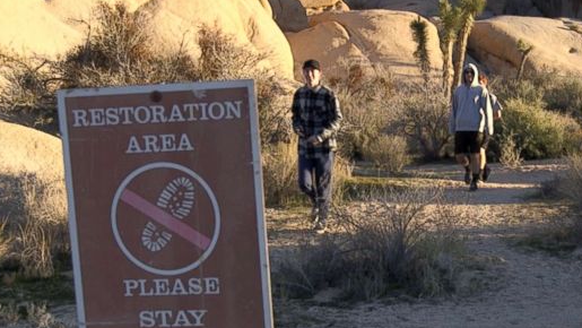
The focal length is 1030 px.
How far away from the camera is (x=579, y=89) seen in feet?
92.5

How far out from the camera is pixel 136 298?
99.9 inches

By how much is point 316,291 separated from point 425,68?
83.5 ft

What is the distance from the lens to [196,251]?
2472 millimetres

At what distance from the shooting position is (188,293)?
2477mm

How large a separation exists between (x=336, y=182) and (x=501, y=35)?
26208 millimetres

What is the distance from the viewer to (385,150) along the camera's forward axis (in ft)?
55.4

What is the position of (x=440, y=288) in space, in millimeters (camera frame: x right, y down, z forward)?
(1216, 1019, 8316)

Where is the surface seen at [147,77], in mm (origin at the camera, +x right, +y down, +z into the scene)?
(-2273, -1370, 16765)

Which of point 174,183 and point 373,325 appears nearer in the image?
point 174,183

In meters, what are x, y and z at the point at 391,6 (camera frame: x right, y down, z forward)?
(4.68, -7.31, 48.00)

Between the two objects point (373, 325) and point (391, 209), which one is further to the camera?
point (391, 209)

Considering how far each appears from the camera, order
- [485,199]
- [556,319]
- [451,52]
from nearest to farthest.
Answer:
[556,319] → [485,199] → [451,52]

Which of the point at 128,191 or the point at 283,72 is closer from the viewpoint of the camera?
the point at 128,191

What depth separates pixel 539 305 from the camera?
26.0ft

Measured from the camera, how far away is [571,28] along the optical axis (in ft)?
132

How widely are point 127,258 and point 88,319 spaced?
7.4 inches

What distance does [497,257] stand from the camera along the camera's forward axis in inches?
376

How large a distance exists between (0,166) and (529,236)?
546cm

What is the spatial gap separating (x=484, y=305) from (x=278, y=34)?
21.0 metres

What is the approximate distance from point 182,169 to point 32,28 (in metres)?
16.6

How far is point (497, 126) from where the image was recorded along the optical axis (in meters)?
18.8

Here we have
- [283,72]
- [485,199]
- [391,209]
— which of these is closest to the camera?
[391,209]
